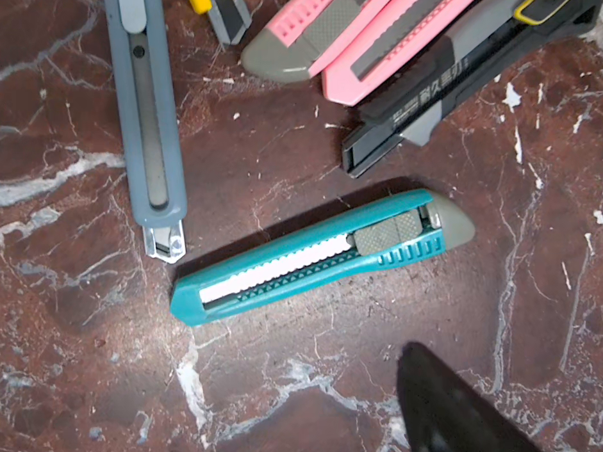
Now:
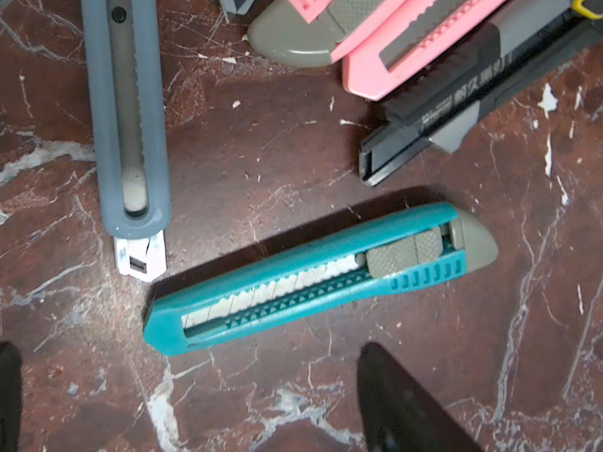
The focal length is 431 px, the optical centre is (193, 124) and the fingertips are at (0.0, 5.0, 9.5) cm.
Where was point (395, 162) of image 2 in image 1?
[373, 156]
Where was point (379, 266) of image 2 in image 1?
[366, 245]
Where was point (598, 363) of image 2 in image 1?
[592, 336]
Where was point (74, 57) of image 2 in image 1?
[106, 87]
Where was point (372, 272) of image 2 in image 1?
[360, 251]
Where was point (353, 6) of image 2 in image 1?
[324, 30]
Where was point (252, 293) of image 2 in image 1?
[258, 271]
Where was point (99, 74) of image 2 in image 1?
[125, 98]
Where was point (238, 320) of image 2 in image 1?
[248, 295]
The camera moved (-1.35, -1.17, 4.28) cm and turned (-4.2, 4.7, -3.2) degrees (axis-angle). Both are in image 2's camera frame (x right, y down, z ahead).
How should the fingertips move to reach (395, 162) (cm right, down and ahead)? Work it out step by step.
Same point in image 1: (373, 156)
Lens distortion: small
With the camera's turn undone = (373, 156) rotated by (4.2, -4.7, 3.2) degrees = (331, 133)
Disparity in x = 331 - 395 = -64 px
Pixels from centre = 331 - 193 = 138 px
Depth = (focal length · move right - pixels from centre · move ahead) / disparity = (431 · (-1.35) - 138 · 4.28) / (-64) = (-581.85 - 590.64) / (-64) = -1172.49 / (-64) = 18.3 cm
Right of the camera = (x - centre x) · depth / focal length = (395 - 193) · 18.3 / 431 = 8.6 cm
Down from the camera = (y - centre y) · depth / focal length = (162 - 124) · 18.3 / 431 = 1.6 cm
Offset = (right, down, depth) - fingertips = (8.6, 1.6, 18.3) - (0.0, 5.0, 9.5) = (8.6, -3.4, 8.8) cm
Is that point where the fingertips would close? no
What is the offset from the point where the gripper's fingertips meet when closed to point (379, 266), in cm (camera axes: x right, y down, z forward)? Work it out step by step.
Same point in image 1: (366, 245)
Lens distortion: small
With the camera's turn undone = (366, 245) rotated by (4.2, -4.7, 3.2) degrees = (318, 217)
Disparity in x = 318 - 379 = -61 px
Pixels from centre = 318 - 193 = 125 px
Depth = (focal length · move right - pixels from centre · move ahead) / disparity = (431 · (-1.35) - 125 · 4.28) / (-61) = (-581.85 - 535) / (-61) = -1116.85 / (-61) = 18.3 cm
Right of the camera ≈ 7.9 cm
Down from the camera ≈ 5.7 cm
Offset = (right, down, depth) - fingertips = (7.9, 5.7, 18.3) - (0.0, 5.0, 9.5) = (7.9, 0.7, 8.8) cm
Is that point where the fingertips would close? no
